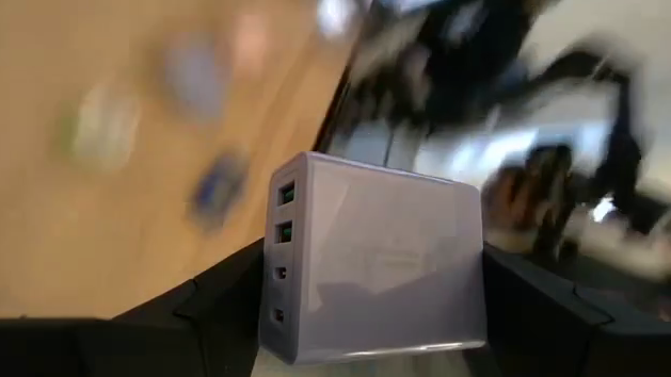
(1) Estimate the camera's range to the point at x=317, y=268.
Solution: 7.5 cm
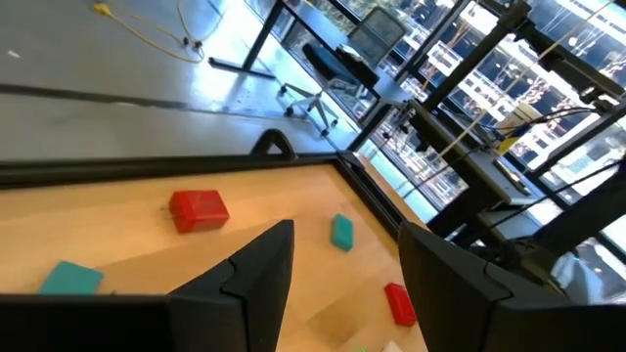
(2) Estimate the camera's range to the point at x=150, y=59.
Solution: 218.9 cm
